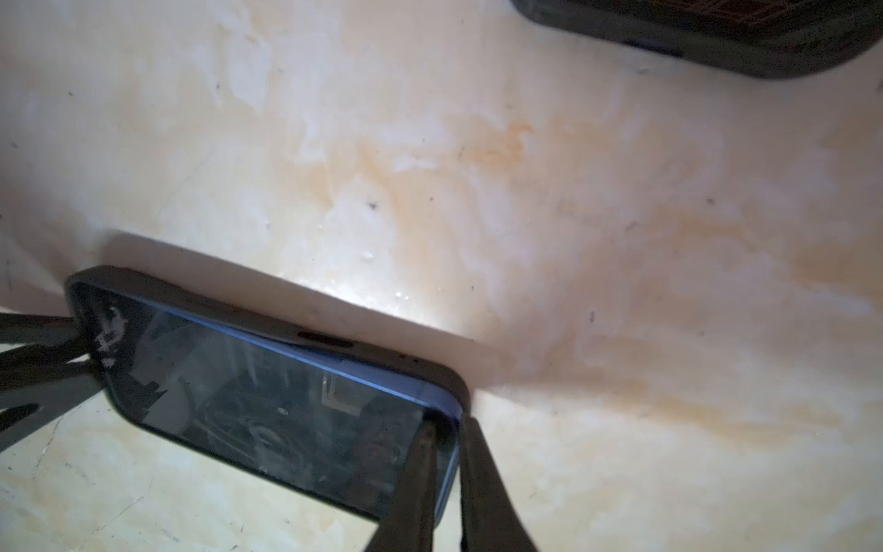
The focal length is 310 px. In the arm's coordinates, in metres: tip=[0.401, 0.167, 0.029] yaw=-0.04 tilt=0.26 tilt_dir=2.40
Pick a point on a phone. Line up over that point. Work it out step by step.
Phone: pixel (308, 407)
Going straight down, the gripper lands at: (445, 438)
Gap right in the picture ≈ -0.050 m
Gap up in the picture ≈ 0.000 m
Picture right, in the arm's axes = (cos(yaw), sin(yaw)) = (cos(-0.04), sin(-0.04)) = (0.999, -0.040)
Picture up, in the arm's axes = (-sin(yaw), cos(yaw)) = (0.040, 0.999)
Move = gap right × picture right + gap up × picture up = -0.050 × (0.999, -0.040) + 0.000 × (0.040, 0.999) = (-0.050, 0.002) m
Goal = tip + move = (0.401, 0.167) + (-0.050, 0.002) = (0.351, 0.169) m
Length of the move = √((-0.050)² + 0.002²) = 0.050 m
Already lined up (within 0.02 m)? 0.050 ≥ 0.02, so no
